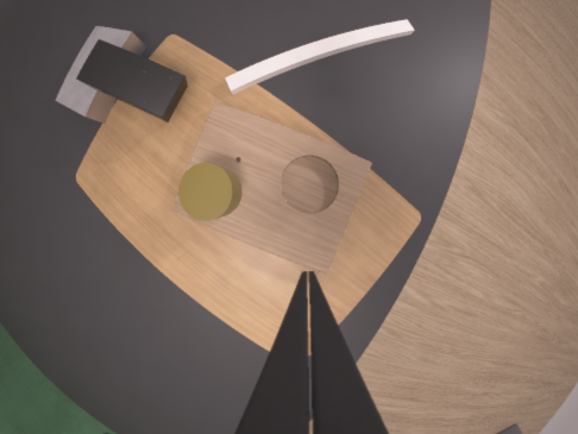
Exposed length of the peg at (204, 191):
3.7 centimetres
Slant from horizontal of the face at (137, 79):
22°
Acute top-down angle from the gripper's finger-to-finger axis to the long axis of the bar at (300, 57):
23°
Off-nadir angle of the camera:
5°
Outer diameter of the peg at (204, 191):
4.5 centimetres
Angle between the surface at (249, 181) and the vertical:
90°
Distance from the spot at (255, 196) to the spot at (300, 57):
14.4 centimetres
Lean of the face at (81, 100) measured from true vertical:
90°
